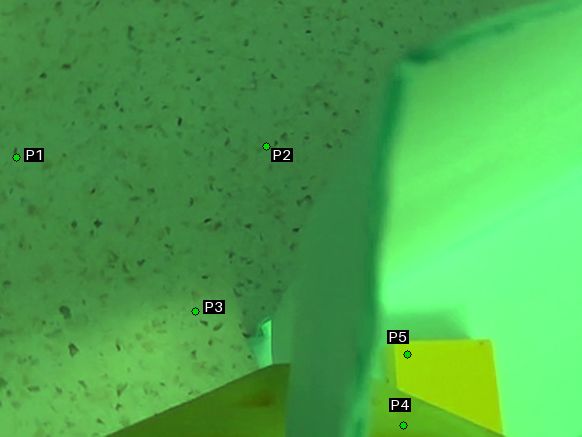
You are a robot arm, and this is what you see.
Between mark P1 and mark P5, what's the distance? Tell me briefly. Somewhere around 14.3 centimetres.
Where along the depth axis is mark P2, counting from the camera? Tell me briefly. 22.1 centimetres.
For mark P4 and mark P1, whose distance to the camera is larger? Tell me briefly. Looks like mark P1.
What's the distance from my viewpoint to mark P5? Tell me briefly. Close to 19.1 centimetres.
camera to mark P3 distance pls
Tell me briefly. Somewhere near 20.2 centimetres.
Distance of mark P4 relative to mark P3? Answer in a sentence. My estimate is 13.7 centimetres.
